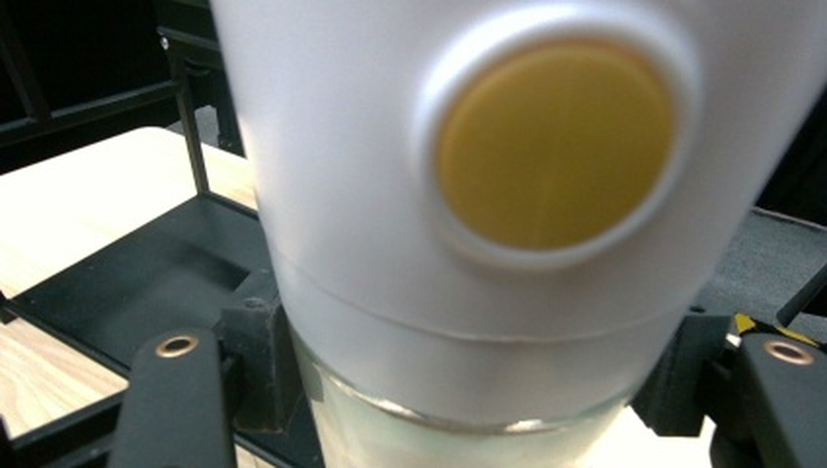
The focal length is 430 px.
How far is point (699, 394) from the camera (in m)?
0.074
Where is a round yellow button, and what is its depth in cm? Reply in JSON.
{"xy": [558, 133], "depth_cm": 3.9}
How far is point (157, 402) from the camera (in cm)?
5.5
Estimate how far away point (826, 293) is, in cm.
92.6
